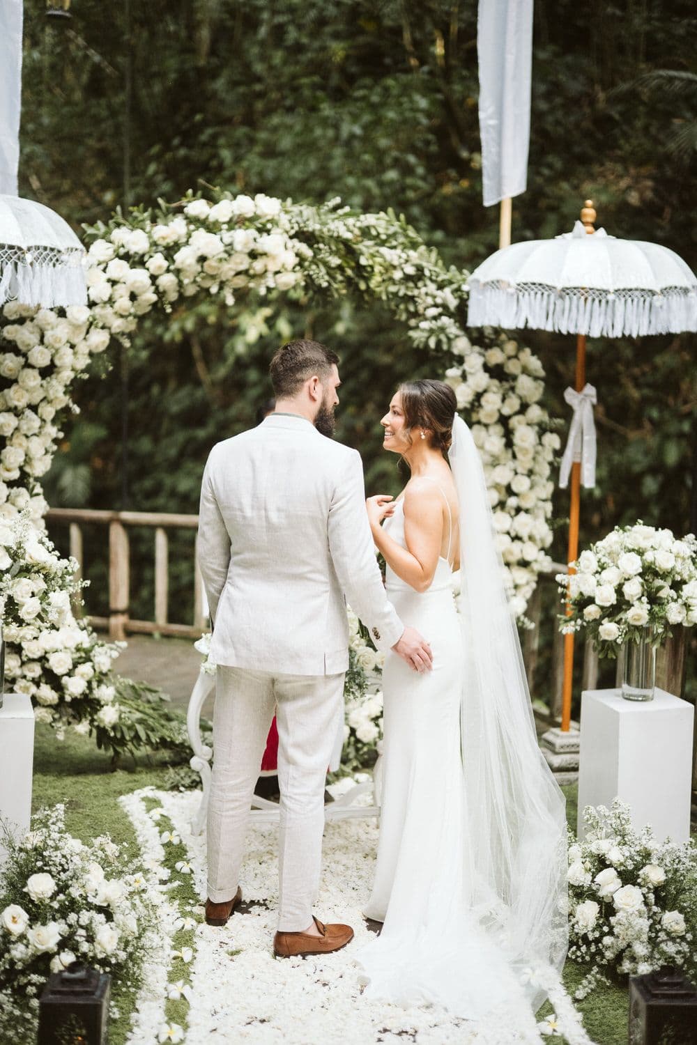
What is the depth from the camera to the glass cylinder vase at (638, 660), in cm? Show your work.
Opposite edges: (642, 628), (637, 701)
Actual size across the line of sight ≈ 25.7 cm
Size in pixels = √((642 − 637)² + (701 − 628)²) = 73 px
Focal length ≈ 1090 px
Distance = focal length × actual size ÷ size in pixels = 1090 × 25.7 ÷ 73 = 383.7 cm
